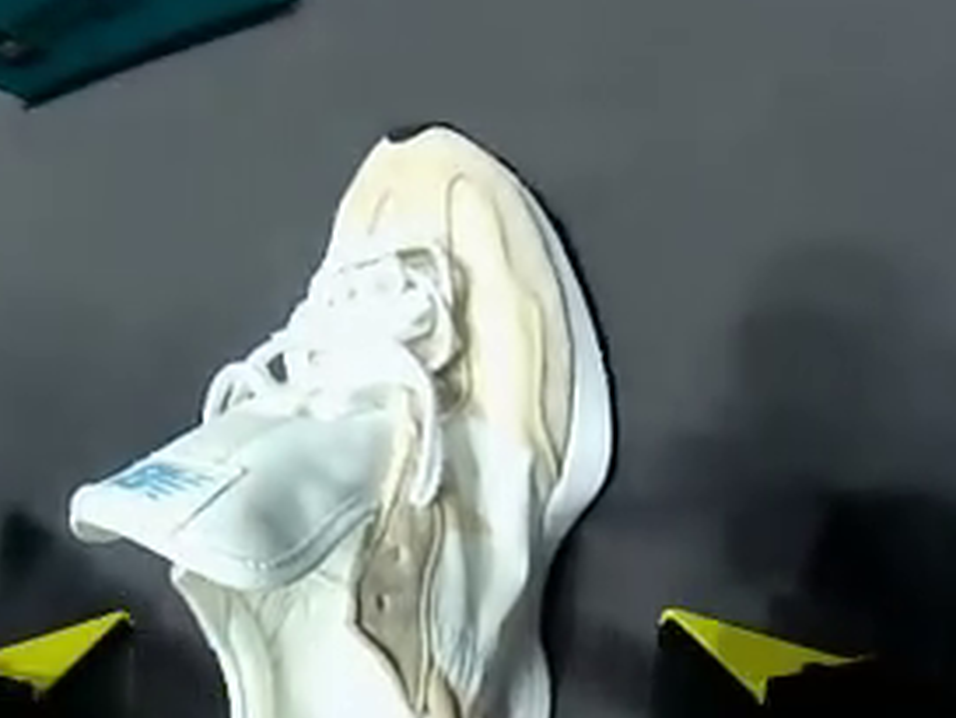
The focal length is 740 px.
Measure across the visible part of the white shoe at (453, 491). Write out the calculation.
Physical span ≈ 15.9 cm
Edges: (190, 606), (611, 423)
Apparent span = √((611 - 190)² + (606 - 423)²) = 459 px
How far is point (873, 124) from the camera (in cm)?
22.3
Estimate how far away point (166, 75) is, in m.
0.479
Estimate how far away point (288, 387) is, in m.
0.226
